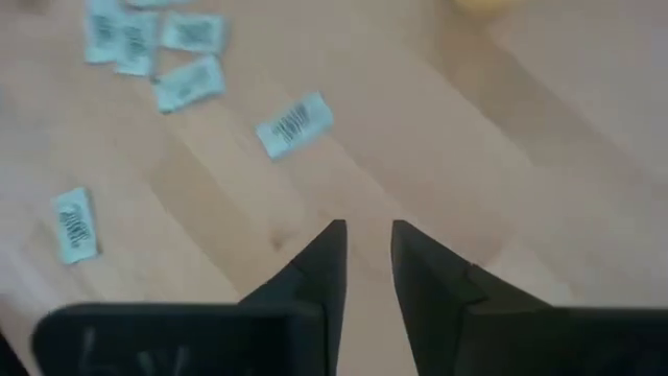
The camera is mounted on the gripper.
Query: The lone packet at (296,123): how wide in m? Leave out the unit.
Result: 0.032
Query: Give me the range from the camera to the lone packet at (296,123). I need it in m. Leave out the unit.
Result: 0.274
